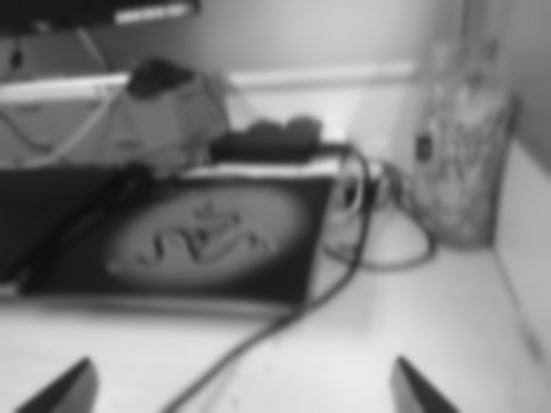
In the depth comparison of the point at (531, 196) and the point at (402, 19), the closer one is the point at (531, 196).
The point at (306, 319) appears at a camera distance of 37.2 cm.
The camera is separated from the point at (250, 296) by 31.2 cm.
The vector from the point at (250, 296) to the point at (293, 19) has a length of 53.6 cm.
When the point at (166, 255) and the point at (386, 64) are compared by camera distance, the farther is the point at (386, 64).
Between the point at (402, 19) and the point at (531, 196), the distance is 42.4 cm.
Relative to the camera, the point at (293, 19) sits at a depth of 67.4 cm.
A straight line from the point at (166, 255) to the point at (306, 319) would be 14.8 cm long.
